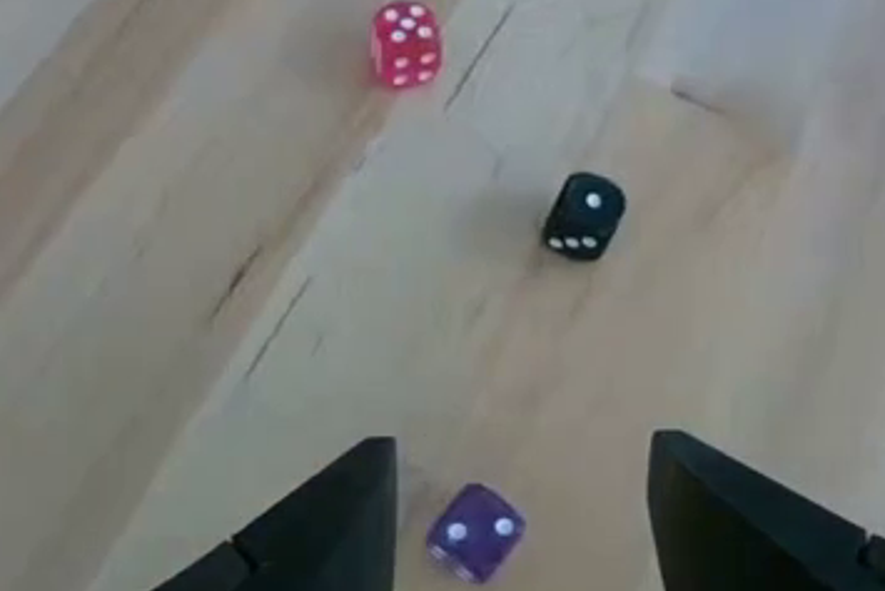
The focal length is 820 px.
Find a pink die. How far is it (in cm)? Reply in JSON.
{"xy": [402, 43], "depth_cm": 17.7}
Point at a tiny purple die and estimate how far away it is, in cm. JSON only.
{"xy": [472, 529], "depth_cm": 14.2}
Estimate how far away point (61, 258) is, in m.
0.162
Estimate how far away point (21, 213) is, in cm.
16.4
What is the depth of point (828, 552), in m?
0.073
